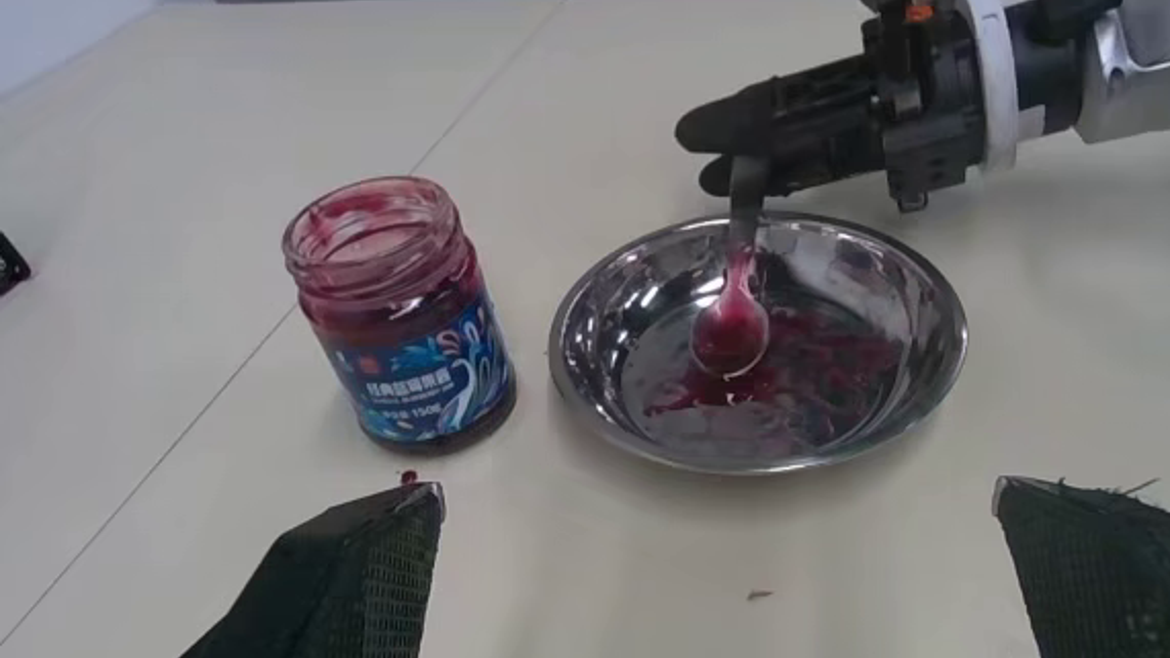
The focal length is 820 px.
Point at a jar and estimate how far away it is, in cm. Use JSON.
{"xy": [384, 269], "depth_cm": 23.3}
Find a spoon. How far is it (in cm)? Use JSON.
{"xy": [730, 331], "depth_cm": 29.6}
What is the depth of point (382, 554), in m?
0.082
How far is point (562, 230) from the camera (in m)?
0.384
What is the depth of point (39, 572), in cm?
27.0
